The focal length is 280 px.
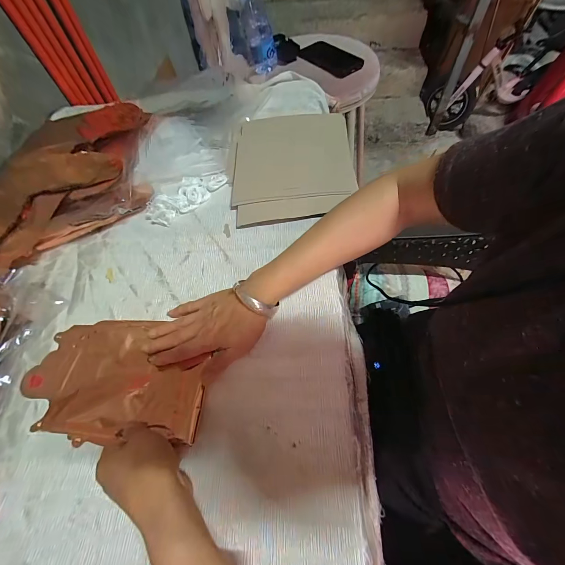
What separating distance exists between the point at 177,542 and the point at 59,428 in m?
0.193

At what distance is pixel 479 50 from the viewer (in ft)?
4.191

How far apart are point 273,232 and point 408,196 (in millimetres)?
192

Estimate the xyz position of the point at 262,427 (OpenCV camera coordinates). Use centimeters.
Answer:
(-2.2, 15.4, 29.7)

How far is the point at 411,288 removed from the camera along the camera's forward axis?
2.014ft

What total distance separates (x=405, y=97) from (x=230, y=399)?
178.7 cm

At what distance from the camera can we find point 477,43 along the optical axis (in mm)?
1229

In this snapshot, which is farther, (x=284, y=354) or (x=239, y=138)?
(x=239, y=138)

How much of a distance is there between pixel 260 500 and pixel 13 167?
67.9cm

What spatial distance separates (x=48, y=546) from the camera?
269mm

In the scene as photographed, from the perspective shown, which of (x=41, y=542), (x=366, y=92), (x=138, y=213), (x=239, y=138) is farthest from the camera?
(x=366, y=92)

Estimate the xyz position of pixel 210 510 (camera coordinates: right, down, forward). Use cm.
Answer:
(-6.8, 21.7, 26.6)

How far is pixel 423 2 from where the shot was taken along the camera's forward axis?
4.208 ft

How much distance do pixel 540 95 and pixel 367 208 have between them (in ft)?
6.572

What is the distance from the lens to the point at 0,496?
0.292 meters

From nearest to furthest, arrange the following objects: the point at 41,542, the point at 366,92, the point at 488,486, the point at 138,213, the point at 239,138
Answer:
the point at 488,486, the point at 41,542, the point at 138,213, the point at 239,138, the point at 366,92

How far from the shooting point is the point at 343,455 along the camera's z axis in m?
0.276

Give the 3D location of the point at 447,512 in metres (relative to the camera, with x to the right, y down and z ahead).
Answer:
(0.202, 0.283, 0.342)

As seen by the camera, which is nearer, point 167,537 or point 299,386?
point 167,537

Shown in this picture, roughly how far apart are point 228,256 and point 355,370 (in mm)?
246

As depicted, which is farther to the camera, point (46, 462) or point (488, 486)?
point (46, 462)

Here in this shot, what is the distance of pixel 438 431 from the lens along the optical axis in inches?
13.30

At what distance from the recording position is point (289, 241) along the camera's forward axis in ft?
1.363
